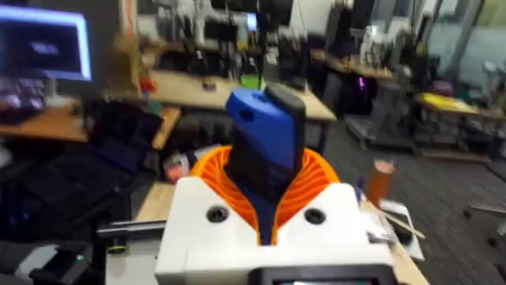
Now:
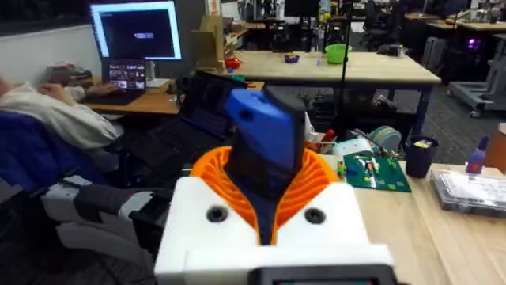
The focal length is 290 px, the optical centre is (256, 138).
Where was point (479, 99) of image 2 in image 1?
[367, 135]
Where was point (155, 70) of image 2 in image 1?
[57, 88]
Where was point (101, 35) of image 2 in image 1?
out of view
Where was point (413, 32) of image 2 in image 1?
[317, 68]
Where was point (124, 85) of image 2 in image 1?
[17, 104]
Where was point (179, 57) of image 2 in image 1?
[87, 76]
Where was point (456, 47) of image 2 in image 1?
[350, 85]
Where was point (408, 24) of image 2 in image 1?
[313, 61]
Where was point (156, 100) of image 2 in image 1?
[57, 124]
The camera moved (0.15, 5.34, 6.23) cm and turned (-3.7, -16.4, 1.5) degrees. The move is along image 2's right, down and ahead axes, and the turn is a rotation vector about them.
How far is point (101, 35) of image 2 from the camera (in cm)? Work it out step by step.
Match in image 1: out of view, so can't triangulate
Estimated depth ≈ 193.6 cm
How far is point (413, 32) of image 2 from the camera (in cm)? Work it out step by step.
Match in image 1: (317, 68)
Lens distortion: small
With the camera's turn undone = (317, 68) rotated by (3.7, 16.4, -1.5) degrees = (412, 36)
Disparity in y = 36 - 32 = 4 px, too small to triangulate
Estimated depth ≈ 442.6 cm
